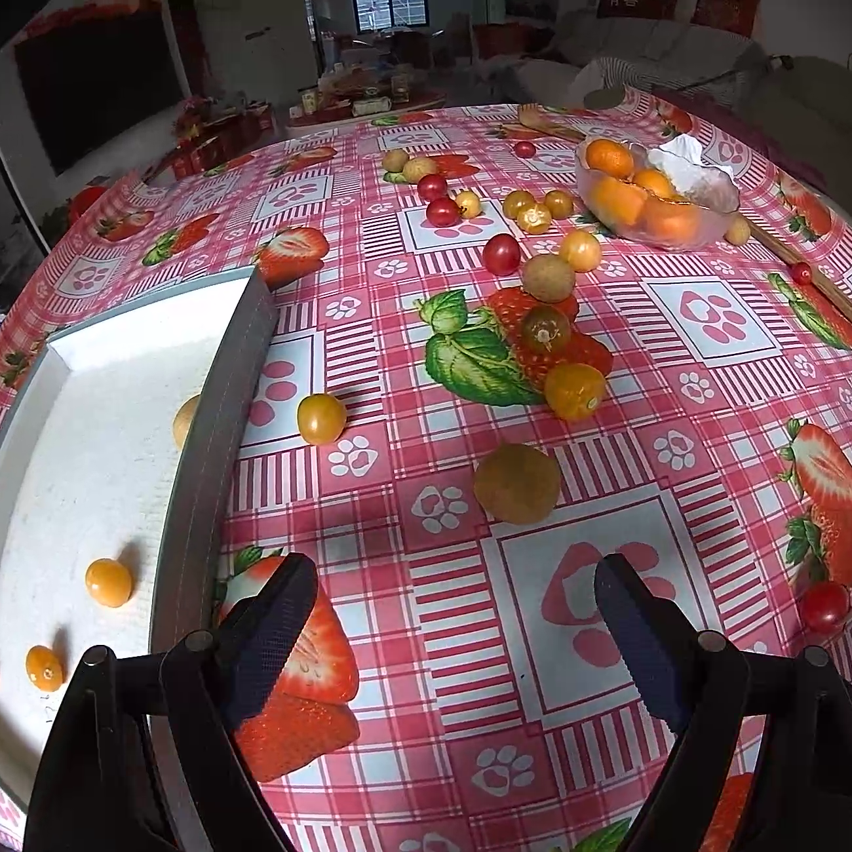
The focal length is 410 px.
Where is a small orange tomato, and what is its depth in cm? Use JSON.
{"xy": [576, 388], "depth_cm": 14.5}
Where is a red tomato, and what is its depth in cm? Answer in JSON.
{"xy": [500, 255], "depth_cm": 19.6}
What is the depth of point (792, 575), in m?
0.118
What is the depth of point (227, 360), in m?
0.146
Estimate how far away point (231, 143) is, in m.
2.151
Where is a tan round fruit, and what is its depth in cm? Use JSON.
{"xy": [514, 480], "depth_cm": 12.4}
